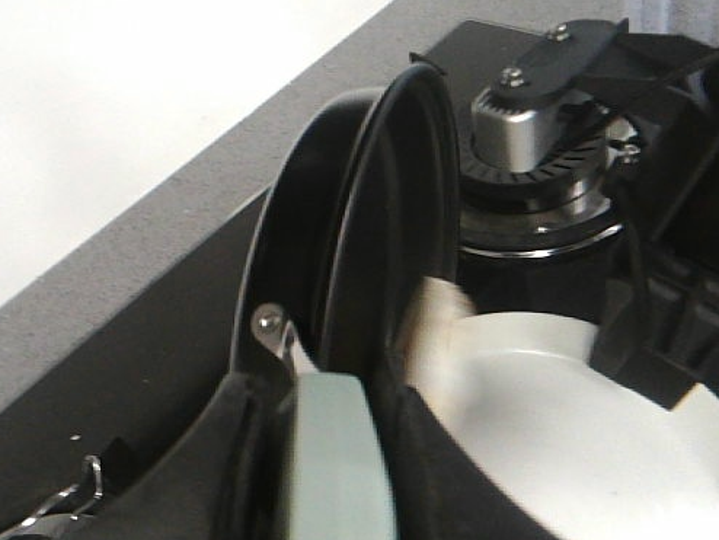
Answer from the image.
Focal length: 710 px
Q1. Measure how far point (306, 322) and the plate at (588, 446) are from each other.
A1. around 22.7 centimetres

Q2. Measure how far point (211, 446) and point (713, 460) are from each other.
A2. around 28.9 centimetres

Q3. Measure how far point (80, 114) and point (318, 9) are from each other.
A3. around 24.5 centimetres

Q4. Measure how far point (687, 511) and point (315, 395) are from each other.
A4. around 26.9 centimetres

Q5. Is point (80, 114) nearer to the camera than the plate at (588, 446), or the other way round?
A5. the plate at (588, 446)

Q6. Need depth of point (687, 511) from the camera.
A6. around 31.5 centimetres

